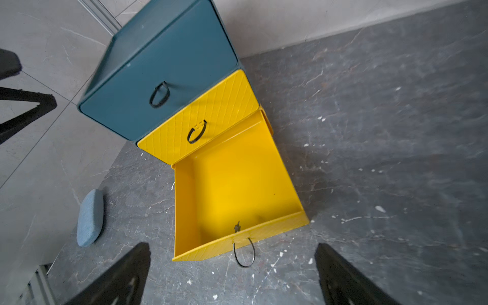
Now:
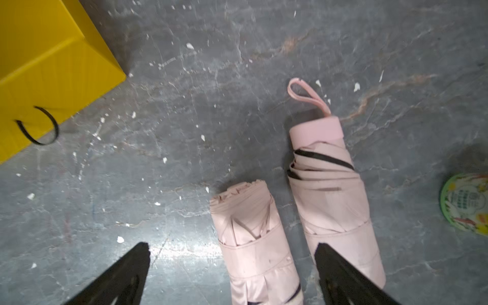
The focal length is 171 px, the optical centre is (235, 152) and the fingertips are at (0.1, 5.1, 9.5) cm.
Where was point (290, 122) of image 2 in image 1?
out of view
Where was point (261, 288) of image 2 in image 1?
out of view
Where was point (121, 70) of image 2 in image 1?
[307, 218]
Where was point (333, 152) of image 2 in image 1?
out of view
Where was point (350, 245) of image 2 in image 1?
out of view
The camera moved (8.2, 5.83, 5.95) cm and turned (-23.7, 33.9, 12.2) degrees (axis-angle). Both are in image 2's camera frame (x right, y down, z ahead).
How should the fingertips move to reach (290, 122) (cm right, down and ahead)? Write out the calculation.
Same point in image 1: out of view, so can't triangulate
Depth ≈ 20.7 cm
Right of the camera = (x - centre x) × depth / focal length = (290 - 235) × 20.7 / 171 = 6.7 cm
Down from the camera = (y - centre y) × depth / focal length = (122 - 152) × 20.7 / 171 = -3.6 cm
Offset = (right, down, depth) - fingertips = (6.7, -3.6, 20.7) - (0.1, 5.1, 9.5) = (6.6, -8.7, 11.2) cm
Would closing now pinch that exact spot? no
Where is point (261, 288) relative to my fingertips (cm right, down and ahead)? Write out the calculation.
Same point in image 1: out of view, so can't triangulate
Depth ≈ 15.3 cm
Right of the camera ≈ 2.4 cm
Down from the camera ≈ 11.4 cm
Offset = (right, down, depth) - fingertips = (2.4, 11.4, 15.3) - (0.1, 5.1, 9.5) = (2.3, 6.3, 5.8) cm
Would closing now pinch that exact spot? no
